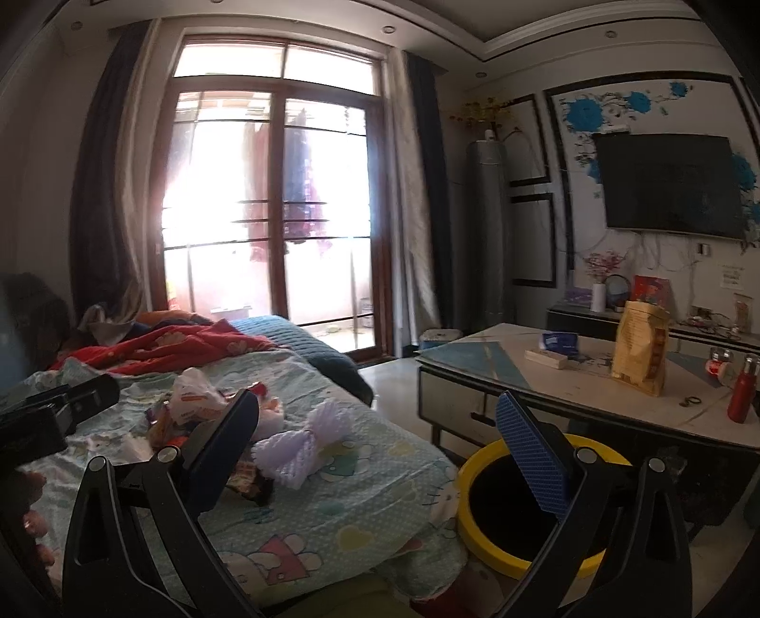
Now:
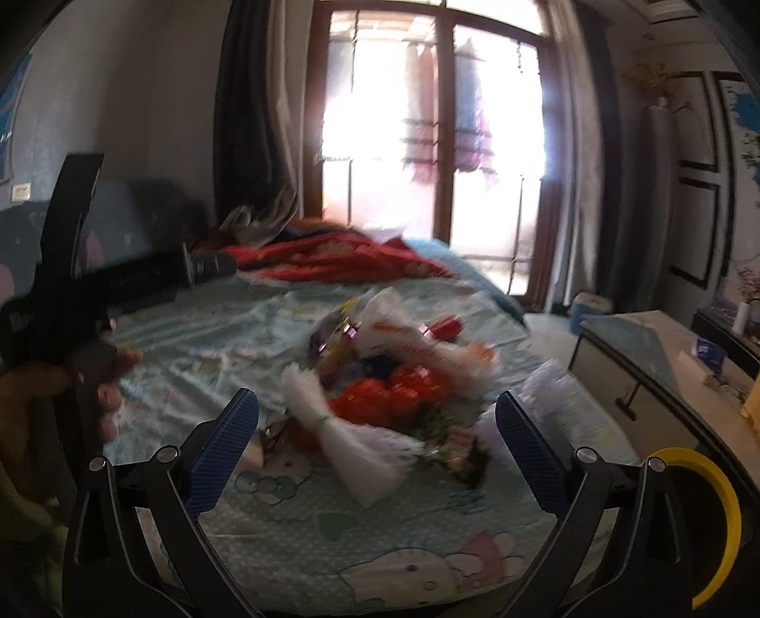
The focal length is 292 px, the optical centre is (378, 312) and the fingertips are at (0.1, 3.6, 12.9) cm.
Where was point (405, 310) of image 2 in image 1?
[213, 382]
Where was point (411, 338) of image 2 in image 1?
[209, 403]
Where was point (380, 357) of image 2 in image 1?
[192, 422]
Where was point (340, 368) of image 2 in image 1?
[164, 435]
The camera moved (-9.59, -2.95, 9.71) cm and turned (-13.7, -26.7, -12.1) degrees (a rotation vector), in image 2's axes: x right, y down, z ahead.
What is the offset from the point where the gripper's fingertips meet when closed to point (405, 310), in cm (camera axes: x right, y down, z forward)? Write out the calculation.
Same point in image 1: (213, 382)
Lens distortion: too large to triangulate
Depth ~ 34.2 cm
Right of the camera = (x - centre x) * depth / focal length = (405 - 378) * 34.2 / 292 = 3.2 cm
Down from the camera = (y - centre y) * depth / focal length = (310 - 312) * 34.2 / 292 = -0.2 cm
From the fingertips = (right, down, depth) - fingertips = (3.2, -0.2, 34.2) - (0.1, 3.6, 12.9) = (3.1, -3.8, 21.3) cm
Between the fingers? no
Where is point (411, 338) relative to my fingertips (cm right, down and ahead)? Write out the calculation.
Same point in image 1: (209, 403)
Lens distortion: too large to triangulate
Depth ~ 30.8 cm
Right of the camera = (x - centre x) * depth / focal length = (411 - 378) * 30.8 / 292 = 3.5 cm
Down from the camera = (y - centre y) * depth / focal length = (338 - 312) * 30.8 / 292 = 2.7 cm
From the fingertips = (right, down, depth) - fingertips = (3.5, 2.7, 30.8) - (0.1, 3.6, 12.9) = (3.4, -0.9, 17.9) cm
Between the fingers? no
